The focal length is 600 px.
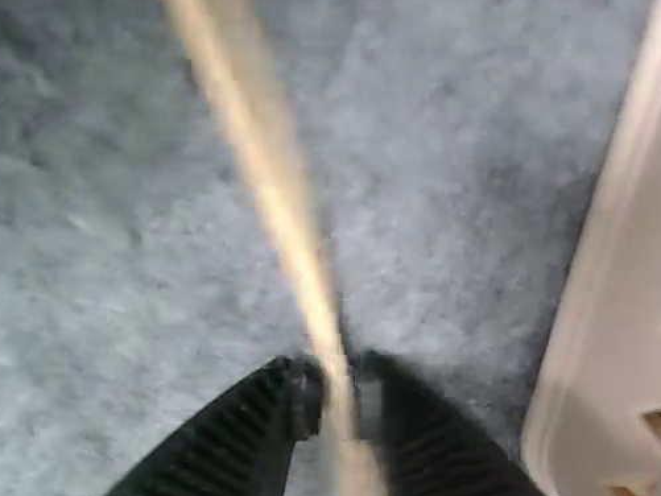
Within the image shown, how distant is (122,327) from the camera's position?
12.8 centimetres

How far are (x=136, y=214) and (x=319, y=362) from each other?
5.0cm

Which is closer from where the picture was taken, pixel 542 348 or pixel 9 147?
pixel 9 147

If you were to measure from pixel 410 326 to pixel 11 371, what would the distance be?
8.6cm

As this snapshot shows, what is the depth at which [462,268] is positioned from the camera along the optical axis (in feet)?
0.424

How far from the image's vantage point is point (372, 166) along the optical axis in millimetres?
119

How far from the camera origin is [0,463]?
0.446 feet

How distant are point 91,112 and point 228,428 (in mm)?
62

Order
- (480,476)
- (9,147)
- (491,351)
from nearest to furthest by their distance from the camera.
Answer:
1. (480,476)
2. (9,147)
3. (491,351)

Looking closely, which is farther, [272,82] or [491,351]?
[491,351]

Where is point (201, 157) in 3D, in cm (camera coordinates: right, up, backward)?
(-2.5, 1.7, -11.7)

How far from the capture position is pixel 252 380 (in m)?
0.115

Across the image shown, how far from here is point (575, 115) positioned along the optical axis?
12.2 cm

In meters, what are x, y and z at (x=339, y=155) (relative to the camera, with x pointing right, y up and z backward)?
(0.002, 0.018, -0.118)

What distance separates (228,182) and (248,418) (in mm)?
46

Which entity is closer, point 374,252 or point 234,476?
point 234,476

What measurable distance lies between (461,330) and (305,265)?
0.039m

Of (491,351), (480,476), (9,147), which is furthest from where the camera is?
(491,351)

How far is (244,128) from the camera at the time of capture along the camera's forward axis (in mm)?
116

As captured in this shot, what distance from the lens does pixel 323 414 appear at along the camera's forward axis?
5.16 inches

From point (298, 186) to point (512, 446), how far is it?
88 mm

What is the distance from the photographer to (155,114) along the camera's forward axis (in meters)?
0.113

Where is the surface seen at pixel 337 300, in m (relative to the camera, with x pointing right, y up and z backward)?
(0.001, -0.011, -0.130)
